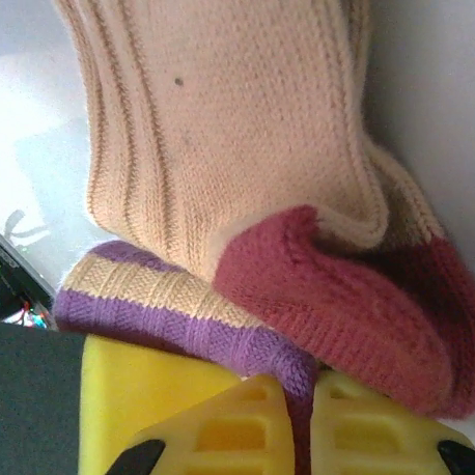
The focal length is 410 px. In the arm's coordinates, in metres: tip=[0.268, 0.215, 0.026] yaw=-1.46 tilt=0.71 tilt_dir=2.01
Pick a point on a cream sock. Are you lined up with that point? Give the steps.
Cream sock: pixel (204, 135)
Going straight down, the gripper lands at: (342, 349)
Error right in the image ≈ -0.025 m
Error up in the image ≈ 0.056 m
Image right, in the arm's axes = (cos(yaw), sin(yaw)) = (cos(-1.46), sin(-1.46)) = (0.111, -0.994)
Image up, in the arm's axes = (-sin(yaw), cos(yaw)) = (0.994, 0.111)
Move = error right × image right + error up × image up = -0.025 × (0.111, -0.994) + 0.056 × (0.994, 0.111) = (0.053, 0.031) m
Goal = tip + move = (0.268, 0.215) + (0.053, 0.031) = (0.321, 0.246) m
Distance to move = √(0.053² + 0.031²) = 0.061 m
Lined up (within 0.02 m)? 0.061 ≥ 0.02, so no
